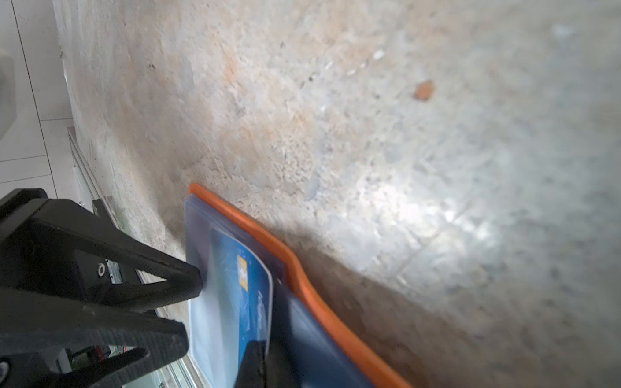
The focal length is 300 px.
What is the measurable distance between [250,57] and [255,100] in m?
0.01

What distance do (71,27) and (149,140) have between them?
227mm

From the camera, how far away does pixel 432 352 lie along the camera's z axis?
7.3 cm

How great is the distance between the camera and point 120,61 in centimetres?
18.7

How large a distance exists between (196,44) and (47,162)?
0.56 metres

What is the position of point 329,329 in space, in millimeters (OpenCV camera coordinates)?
(4, 35, 85)

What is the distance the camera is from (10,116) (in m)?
0.09

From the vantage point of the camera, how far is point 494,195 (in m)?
0.06

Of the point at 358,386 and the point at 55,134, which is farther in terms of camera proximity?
the point at 55,134

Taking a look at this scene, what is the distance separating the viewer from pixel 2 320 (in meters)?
0.08

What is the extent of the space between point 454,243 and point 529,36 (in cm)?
3.5

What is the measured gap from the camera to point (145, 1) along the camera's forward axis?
13.8 centimetres

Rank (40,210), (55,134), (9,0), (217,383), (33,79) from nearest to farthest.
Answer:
(40,210), (217,383), (9,0), (33,79), (55,134)

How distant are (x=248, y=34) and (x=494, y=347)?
97mm

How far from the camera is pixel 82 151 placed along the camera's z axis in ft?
1.33

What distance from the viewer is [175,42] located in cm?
12.5

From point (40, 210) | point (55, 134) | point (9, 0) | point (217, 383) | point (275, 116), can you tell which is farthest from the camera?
point (55, 134)

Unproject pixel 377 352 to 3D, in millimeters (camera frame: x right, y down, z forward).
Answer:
(17, 40, 85)

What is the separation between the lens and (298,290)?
3.62 inches

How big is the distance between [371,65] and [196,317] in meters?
0.14

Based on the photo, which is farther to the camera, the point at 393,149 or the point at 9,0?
the point at 9,0

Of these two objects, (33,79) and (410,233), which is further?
(33,79)

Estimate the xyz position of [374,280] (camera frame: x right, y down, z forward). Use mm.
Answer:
(15, 21, 80)
